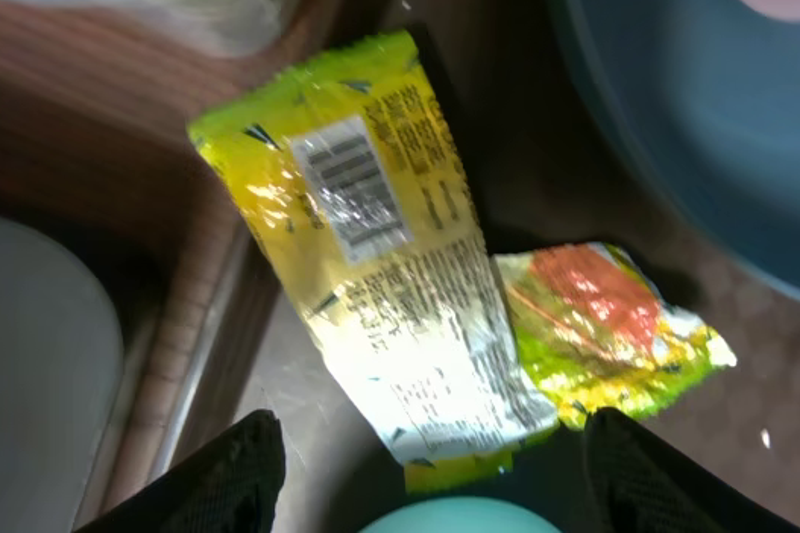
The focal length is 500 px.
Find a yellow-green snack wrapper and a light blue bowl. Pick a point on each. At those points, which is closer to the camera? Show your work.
Yellow-green snack wrapper: pixel (330, 152), depth ≈ 11.2 cm
Light blue bowl: pixel (749, 105), depth ≈ 14.5 cm
Comparison: 11.2 < 14.5
Answer: yellow-green snack wrapper
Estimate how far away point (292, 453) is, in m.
0.152
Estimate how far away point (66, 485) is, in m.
0.143
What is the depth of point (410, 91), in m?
0.113
